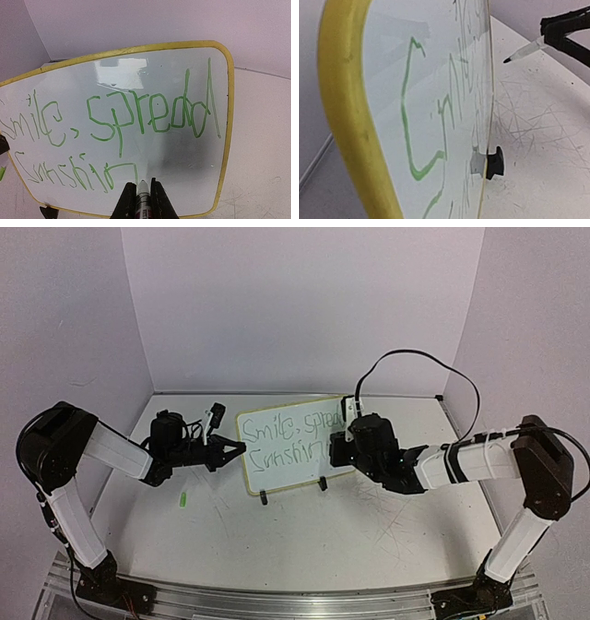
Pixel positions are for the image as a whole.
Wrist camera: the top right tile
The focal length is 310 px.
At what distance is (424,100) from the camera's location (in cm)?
9.3

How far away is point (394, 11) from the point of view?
0.221ft

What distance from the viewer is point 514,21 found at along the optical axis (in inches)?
29.22

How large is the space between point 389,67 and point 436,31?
4.6 cm

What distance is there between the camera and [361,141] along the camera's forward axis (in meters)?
0.055

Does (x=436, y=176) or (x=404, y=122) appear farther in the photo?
(x=436, y=176)

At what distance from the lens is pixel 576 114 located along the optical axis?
0.541m

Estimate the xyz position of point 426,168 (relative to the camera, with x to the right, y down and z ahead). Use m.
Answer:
(-0.006, 0.018, 0.096)

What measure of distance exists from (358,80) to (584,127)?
54.4cm

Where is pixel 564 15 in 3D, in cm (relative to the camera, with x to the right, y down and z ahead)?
(10.8, -8.2, 25.1)

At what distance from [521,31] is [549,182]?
484mm

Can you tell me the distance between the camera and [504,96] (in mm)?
465

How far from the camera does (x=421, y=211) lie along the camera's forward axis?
89 mm

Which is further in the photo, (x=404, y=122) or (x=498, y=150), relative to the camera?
(x=498, y=150)

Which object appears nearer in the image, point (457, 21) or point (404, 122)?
point (404, 122)

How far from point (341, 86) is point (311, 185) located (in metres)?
0.205

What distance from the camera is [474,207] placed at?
0.825 feet
